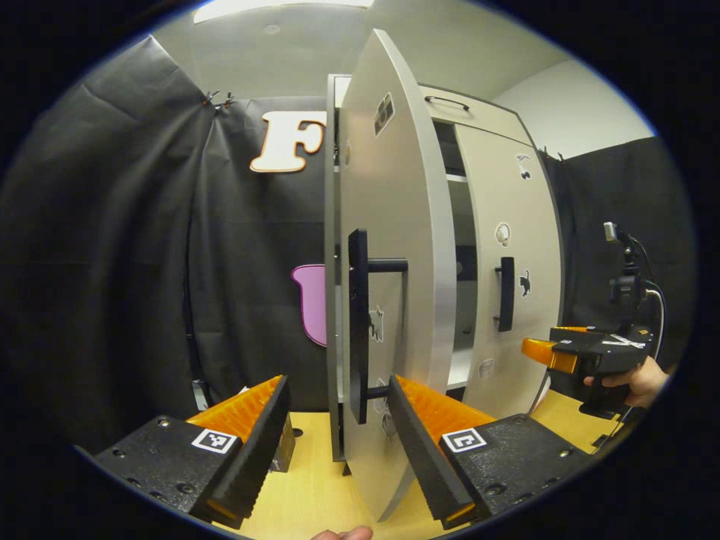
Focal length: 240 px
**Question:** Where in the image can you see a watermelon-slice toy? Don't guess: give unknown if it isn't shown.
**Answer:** unknown

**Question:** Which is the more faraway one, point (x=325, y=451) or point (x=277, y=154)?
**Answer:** point (x=277, y=154)

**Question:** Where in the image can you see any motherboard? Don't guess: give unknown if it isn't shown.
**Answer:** unknown

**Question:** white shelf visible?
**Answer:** yes

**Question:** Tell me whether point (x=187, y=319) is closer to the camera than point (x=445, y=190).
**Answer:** no

